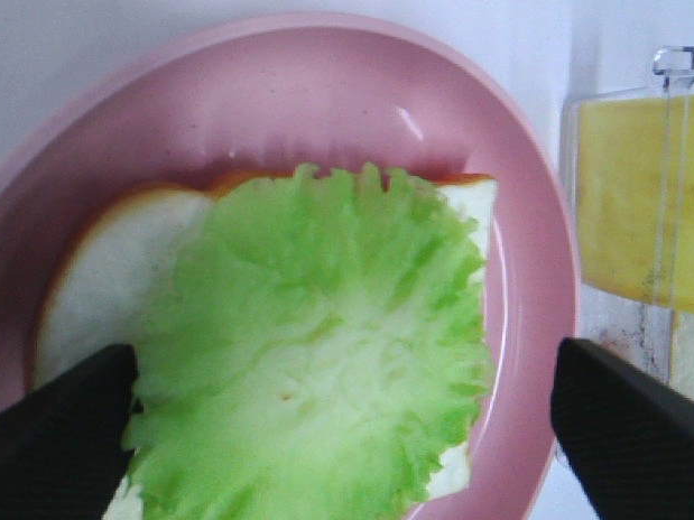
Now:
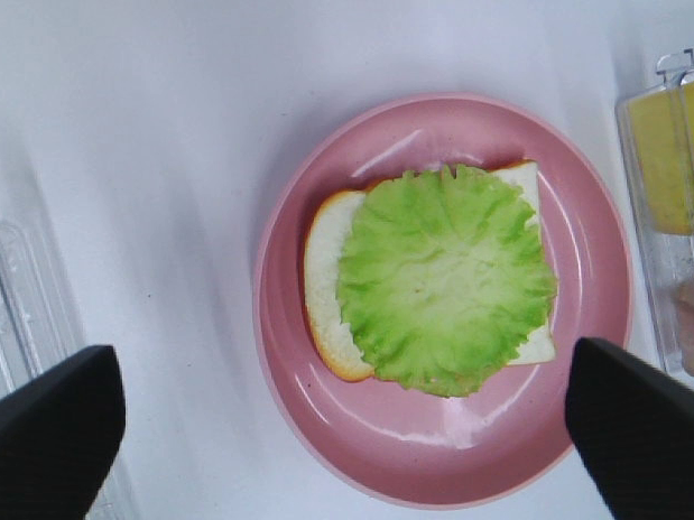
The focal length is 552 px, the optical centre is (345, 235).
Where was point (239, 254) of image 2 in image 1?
out of view
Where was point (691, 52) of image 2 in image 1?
[693, 51]
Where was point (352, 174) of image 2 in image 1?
[179, 149]
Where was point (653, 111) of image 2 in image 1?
[628, 125]
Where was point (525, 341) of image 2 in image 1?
[437, 468]
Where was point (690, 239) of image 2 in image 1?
[642, 307]
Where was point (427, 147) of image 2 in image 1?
[327, 119]
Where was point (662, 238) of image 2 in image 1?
[594, 294]
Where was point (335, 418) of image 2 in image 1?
out of view
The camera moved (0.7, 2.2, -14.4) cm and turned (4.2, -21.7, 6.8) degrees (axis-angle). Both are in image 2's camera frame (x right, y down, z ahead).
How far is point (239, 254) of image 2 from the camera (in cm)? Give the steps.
Same point in image 1: out of view, so can't triangulate
Depth by eye ≈ 28.2 cm
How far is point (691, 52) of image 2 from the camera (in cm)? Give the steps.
Same point in image 1: (693, 51)
Lens distortion: small
Corrected for the turn = (693, 51) rotated by (-4.2, 21.7, -6.8) degrees = (1043, -40)
Parallax in x = 1043 - 691 = 352 px
Pixels from centre = 1043 - 345 = 698 px
Depth = (focal length * move right - pixels from centre * move ahead) / parallax = (552 * 0.7 - 698 * (-14.4)) / 352 = (386.4 - (-10051.2)) / 352 = 10437.6 / 352 = 29.7 cm
